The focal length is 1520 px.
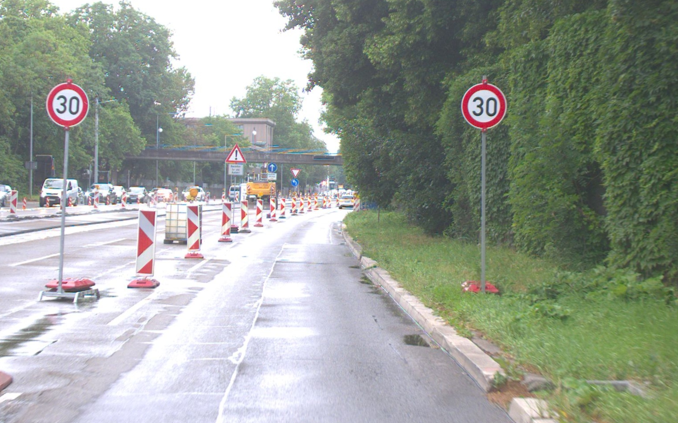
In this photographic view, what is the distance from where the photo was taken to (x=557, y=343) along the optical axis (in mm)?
14184

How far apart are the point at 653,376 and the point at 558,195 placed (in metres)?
12.8

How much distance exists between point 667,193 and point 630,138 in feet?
3.84

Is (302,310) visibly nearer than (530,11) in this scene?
Yes

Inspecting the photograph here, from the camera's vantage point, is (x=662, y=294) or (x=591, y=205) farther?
(x=591, y=205)

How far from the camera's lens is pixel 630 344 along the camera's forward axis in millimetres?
14377

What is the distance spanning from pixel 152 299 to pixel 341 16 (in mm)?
24721

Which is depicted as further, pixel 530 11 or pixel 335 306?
pixel 530 11

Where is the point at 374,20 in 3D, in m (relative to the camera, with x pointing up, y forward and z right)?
(5.26, 42.06, 0.99)

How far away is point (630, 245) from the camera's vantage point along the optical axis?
853 inches

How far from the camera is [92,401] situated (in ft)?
36.5

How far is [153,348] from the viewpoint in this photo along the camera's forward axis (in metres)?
15.0

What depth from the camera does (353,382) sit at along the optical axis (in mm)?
12585

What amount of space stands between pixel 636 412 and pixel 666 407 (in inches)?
18.0

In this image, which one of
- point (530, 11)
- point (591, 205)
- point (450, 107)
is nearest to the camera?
point (591, 205)

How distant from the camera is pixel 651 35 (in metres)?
20.9

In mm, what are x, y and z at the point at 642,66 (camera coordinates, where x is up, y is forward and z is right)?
(1997, 21199, 4217)

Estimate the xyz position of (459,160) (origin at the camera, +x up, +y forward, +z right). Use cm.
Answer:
(142, 4277, 338)

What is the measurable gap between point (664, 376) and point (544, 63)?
62.5ft

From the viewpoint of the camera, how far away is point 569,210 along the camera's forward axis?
78.0 feet

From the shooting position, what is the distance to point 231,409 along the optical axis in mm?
10652

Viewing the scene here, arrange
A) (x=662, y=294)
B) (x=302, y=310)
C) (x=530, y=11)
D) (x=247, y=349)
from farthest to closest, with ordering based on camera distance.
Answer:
(x=530, y=11) → (x=302, y=310) → (x=662, y=294) → (x=247, y=349)

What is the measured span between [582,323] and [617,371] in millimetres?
4022
